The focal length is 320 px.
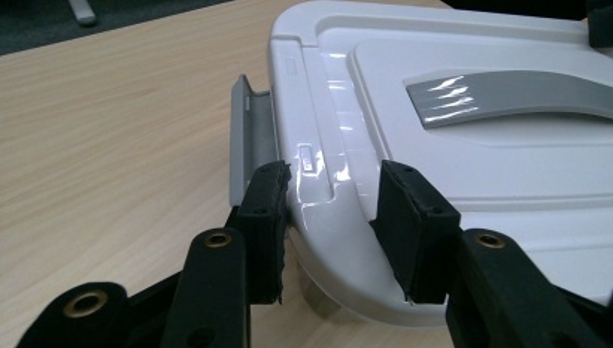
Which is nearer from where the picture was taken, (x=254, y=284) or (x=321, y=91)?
(x=254, y=284)

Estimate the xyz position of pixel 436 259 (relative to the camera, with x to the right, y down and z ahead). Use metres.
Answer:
(0.030, 0.019, 0.074)

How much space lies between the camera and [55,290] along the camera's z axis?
0.199 metres

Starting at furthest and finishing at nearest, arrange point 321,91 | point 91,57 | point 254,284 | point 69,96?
point 91,57, point 69,96, point 321,91, point 254,284

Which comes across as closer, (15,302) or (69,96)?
(15,302)

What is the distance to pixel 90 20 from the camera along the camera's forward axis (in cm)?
134.6

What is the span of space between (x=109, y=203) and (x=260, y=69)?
203 mm

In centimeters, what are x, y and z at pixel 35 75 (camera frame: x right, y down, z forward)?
(-25.9, -9.4, 30.3)

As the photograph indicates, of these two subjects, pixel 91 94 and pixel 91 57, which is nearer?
pixel 91 94

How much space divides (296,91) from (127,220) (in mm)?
164

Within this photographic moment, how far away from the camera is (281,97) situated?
0.150 meters

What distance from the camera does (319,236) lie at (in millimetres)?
94

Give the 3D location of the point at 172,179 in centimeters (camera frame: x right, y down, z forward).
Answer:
(-10.8, 0.5, 25.8)

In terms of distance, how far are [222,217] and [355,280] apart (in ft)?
0.568

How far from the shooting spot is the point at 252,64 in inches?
14.05

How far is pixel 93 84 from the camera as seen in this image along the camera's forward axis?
0.307 m

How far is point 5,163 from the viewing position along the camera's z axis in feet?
0.804

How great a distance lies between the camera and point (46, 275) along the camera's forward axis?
0.203 meters

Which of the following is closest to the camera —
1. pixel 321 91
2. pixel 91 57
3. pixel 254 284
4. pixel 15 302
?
pixel 254 284

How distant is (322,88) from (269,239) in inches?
4.15

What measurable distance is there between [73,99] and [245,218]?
0.307 metres

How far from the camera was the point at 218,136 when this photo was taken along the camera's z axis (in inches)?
11.44

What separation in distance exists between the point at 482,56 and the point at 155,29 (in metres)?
0.346
